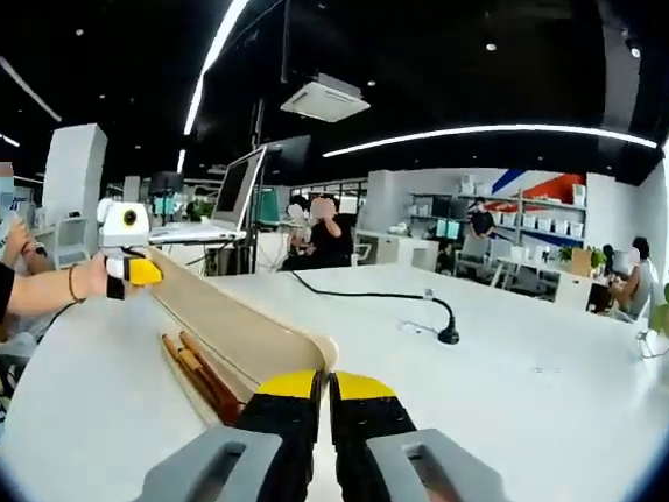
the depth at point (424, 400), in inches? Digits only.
8
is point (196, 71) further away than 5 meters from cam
nope
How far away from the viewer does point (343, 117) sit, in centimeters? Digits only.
325
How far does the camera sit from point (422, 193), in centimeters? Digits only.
490
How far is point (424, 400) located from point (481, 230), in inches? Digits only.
174
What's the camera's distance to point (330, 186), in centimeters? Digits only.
548
